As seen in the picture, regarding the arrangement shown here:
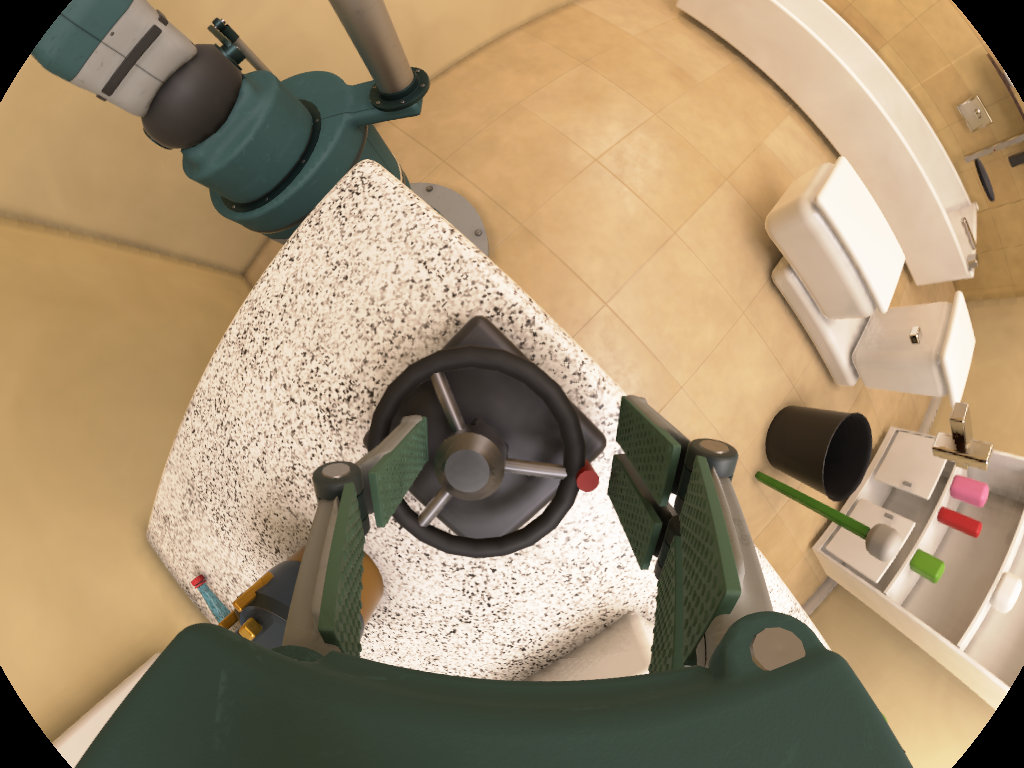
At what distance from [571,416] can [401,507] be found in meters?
0.107

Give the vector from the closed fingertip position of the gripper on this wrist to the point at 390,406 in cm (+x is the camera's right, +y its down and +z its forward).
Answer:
(-6.9, -2.5, 0.7)

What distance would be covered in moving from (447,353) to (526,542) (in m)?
0.111

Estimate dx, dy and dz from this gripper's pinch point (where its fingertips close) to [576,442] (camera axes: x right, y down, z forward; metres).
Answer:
(0.029, -0.007, 0.005)

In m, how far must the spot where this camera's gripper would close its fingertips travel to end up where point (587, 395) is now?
0.098

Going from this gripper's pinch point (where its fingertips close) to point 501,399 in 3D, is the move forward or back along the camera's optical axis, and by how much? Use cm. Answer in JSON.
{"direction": "forward", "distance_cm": 4.1}

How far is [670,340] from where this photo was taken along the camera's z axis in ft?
3.734

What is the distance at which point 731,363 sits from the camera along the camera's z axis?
3.726 feet

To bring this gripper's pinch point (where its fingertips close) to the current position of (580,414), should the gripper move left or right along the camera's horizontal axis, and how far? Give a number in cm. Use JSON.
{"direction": "right", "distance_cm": 3.8}

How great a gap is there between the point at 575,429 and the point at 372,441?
0.357 ft

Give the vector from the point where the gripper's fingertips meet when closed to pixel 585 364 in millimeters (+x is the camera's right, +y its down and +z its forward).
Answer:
(49, -51, 79)

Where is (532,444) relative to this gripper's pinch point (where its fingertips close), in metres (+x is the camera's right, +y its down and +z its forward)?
(0.008, 0.000, 0.042)

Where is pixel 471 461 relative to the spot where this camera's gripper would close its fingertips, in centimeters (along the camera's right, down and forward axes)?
(-2.4, 0.0, -0.7)

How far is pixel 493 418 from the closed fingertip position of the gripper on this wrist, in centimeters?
4.7

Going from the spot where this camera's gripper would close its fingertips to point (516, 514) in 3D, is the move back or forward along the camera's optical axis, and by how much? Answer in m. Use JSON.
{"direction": "forward", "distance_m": 0.045}

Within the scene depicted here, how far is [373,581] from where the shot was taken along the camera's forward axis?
25.1cm

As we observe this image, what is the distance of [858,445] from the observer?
0.847 meters

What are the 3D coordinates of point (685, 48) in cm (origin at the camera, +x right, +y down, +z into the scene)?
(86.6, -167.4, 102.5)

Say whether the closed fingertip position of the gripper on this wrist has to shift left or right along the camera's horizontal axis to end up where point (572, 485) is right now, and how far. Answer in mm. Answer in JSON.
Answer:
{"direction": "right", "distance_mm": 28}

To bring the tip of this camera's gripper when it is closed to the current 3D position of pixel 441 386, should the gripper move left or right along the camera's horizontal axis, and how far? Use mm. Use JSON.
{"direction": "left", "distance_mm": 41}
